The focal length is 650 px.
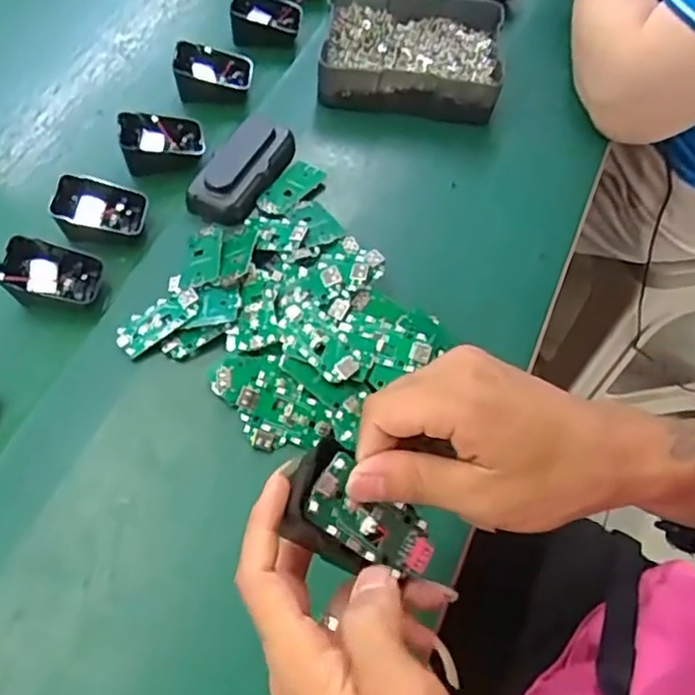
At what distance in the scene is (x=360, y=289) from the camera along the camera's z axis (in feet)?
1.532

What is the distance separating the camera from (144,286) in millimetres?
484

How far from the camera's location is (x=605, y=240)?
2.724 ft

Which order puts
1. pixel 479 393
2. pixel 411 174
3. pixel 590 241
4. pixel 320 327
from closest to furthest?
1. pixel 479 393
2. pixel 320 327
3. pixel 411 174
4. pixel 590 241

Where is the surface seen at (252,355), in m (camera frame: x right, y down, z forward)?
(-0.067, 0.005, 0.448)

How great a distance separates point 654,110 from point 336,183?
10.43 inches

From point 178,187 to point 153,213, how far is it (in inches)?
1.26

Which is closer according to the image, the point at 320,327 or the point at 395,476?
the point at 395,476

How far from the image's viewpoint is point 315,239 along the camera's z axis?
48.7 centimetres

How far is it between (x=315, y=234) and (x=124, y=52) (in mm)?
319

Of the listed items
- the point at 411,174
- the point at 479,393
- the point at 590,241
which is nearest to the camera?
the point at 479,393

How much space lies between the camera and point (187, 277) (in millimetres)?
475

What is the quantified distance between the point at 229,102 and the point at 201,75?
35mm

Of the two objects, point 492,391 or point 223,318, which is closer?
point 492,391

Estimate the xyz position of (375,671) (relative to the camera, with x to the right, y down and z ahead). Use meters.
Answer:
(0.009, 0.114, 0.232)

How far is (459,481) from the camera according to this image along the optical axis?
0.903 feet

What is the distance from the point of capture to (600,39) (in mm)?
525

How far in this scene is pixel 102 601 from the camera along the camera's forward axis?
1.246 feet

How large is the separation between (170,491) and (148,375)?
0.085 m

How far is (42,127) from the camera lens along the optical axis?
1.884 ft

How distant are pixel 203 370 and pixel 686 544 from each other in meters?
0.308

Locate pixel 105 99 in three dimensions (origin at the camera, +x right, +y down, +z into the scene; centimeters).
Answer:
(-22.6, -23.1, 58.8)
